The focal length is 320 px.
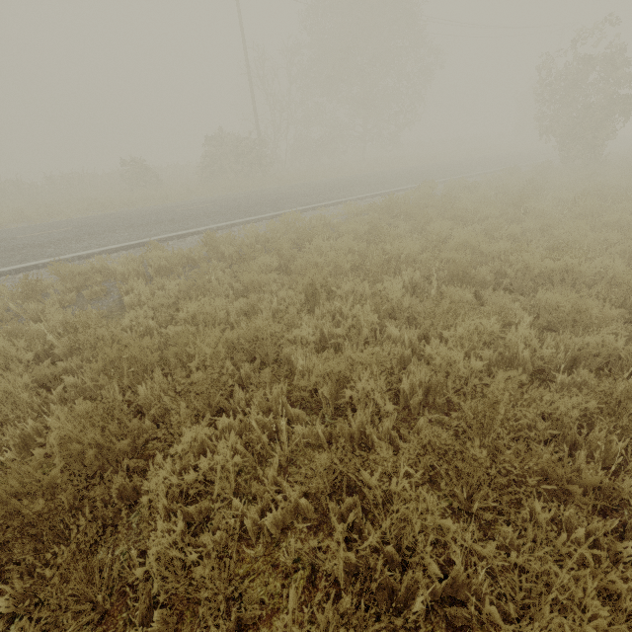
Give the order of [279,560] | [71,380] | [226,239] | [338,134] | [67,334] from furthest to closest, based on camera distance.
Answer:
[338,134]
[226,239]
[67,334]
[71,380]
[279,560]

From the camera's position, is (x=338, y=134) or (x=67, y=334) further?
(x=338, y=134)

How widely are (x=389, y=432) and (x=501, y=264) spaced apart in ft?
13.6

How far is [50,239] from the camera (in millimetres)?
9516

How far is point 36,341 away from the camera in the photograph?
426 cm

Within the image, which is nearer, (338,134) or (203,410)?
(203,410)

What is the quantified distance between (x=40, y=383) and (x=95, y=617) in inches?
127

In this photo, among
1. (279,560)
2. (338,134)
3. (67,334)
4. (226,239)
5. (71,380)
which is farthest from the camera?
(338,134)

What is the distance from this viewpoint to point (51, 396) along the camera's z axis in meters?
3.46

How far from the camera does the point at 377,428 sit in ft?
9.41

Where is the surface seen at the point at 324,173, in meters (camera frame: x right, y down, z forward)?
(0.63, -10.68, 23.66)

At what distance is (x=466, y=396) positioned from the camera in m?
3.35

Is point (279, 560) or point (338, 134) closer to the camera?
point (279, 560)

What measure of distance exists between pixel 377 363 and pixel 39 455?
10.2ft

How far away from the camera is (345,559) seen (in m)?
1.94

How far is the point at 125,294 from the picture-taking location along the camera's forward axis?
229 inches

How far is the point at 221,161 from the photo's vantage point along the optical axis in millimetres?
22766

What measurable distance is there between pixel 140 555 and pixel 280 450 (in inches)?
46.6

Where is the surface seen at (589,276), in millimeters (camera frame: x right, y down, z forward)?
(4351, -637, 5035)

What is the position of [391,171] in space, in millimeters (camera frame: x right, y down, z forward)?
(4934, -9450, 20641)

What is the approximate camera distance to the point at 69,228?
10.8m
